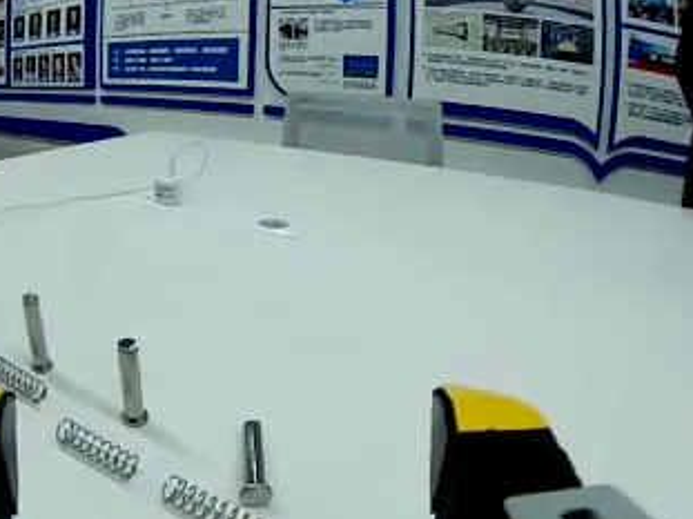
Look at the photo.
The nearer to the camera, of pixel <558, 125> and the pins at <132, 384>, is the pins at <132, 384>.
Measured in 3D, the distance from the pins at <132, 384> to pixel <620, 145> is 228.6cm.
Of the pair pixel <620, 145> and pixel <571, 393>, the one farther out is pixel <620, 145>.
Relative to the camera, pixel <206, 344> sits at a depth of 34.7cm.
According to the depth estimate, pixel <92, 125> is 280.1cm from the camera.
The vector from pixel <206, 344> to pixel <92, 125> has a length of 310.4cm.
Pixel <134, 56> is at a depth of 249.0cm.
